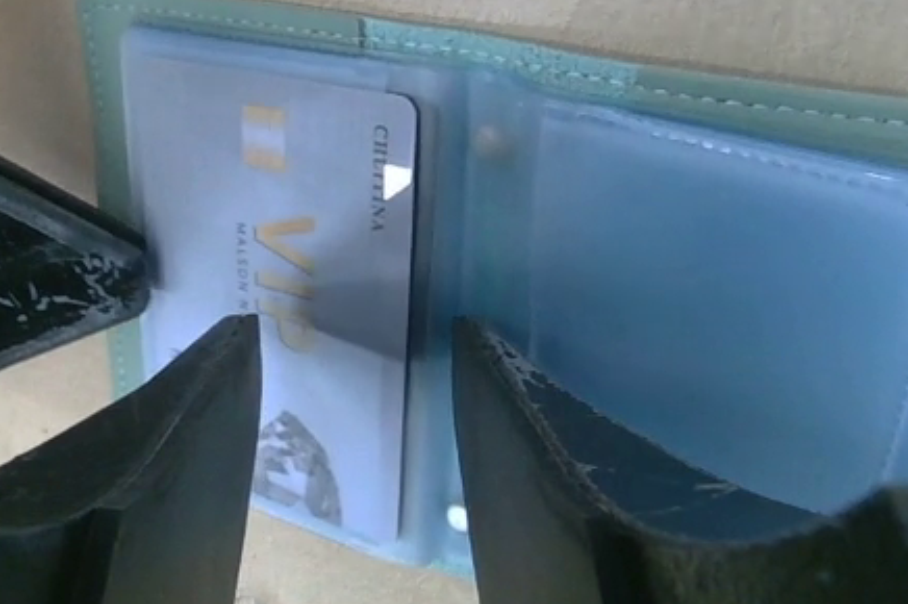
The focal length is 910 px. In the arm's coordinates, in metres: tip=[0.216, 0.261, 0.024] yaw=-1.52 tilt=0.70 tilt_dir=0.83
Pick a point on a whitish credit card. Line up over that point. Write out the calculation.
Whitish credit card: pixel (271, 157)
Where the gripper would land: (370, 330)
Offset right in the image ≈ -0.019 m
Offset up in the image ≈ 0.028 m
Image right, in the arm's axes = (cos(yaw), sin(yaw)) = (cos(-1.52), sin(-1.52)) = (0.051, -0.999)
Image up, in the arm's axes = (-sin(yaw), cos(yaw)) = (0.999, 0.051)
Move = offset right * image right + offset up * image up = -0.019 * (0.051, -0.999) + 0.028 * (0.999, 0.051) = (0.027, 0.020) m
Goal = tip + move = (0.216, 0.261) + (0.027, 0.020) = (0.243, 0.281) m
Distance to move = sqrt(0.027^2 + 0.020^2) = 0.034 m
Lined up already (within 0.02 m)? 0.034 >= 0.02, so no
